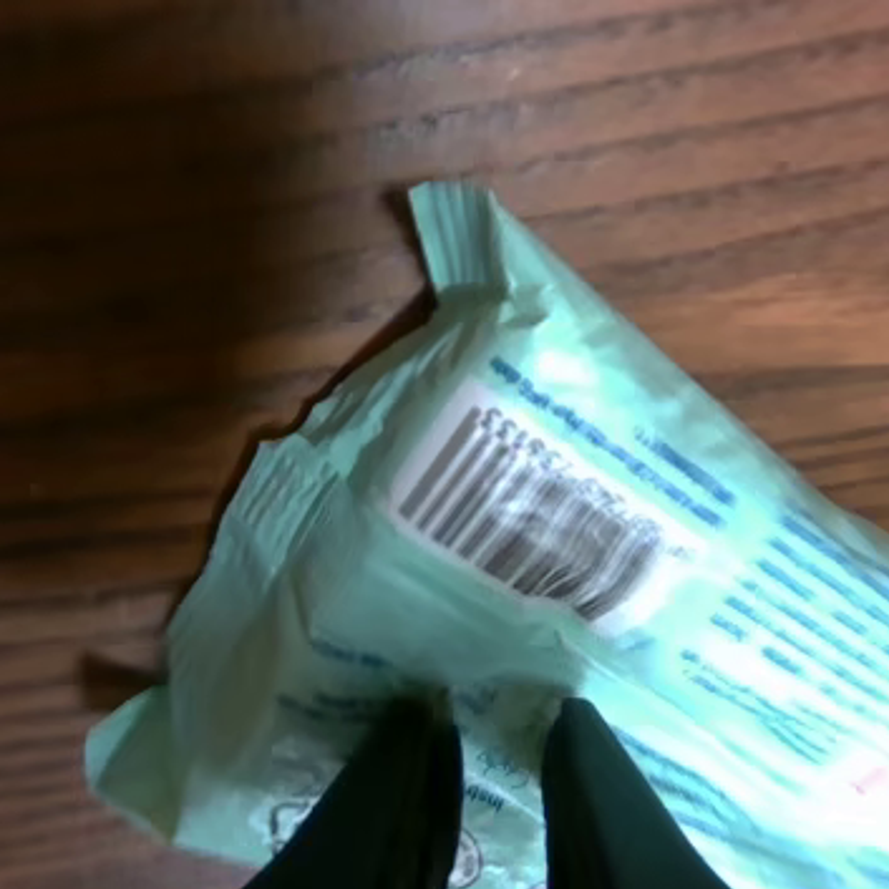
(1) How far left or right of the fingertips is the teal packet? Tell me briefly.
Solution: My estimate is 0.6 cm right.
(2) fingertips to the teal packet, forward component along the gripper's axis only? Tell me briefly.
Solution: Approximately 0.5 cm.
